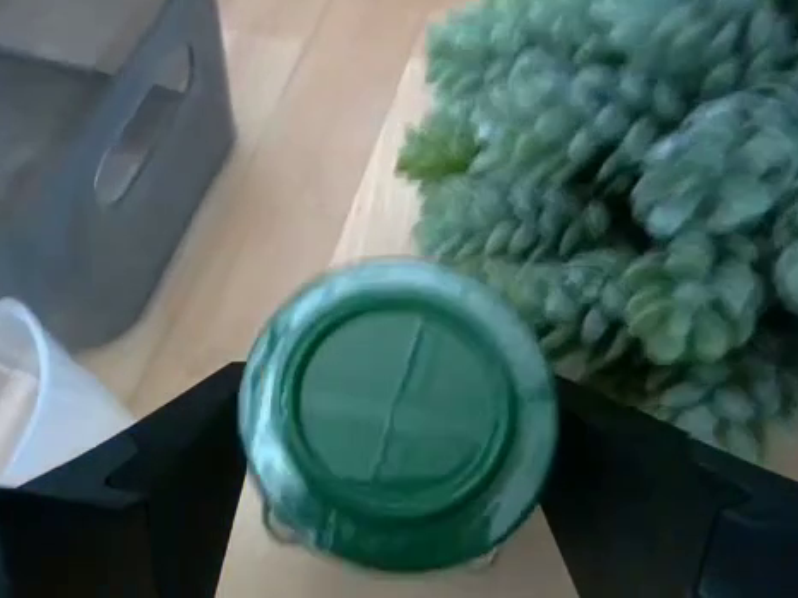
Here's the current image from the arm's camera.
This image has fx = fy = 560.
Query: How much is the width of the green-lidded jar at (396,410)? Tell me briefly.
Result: The width of the green-lidded jar at (396,410) is 4 cm.
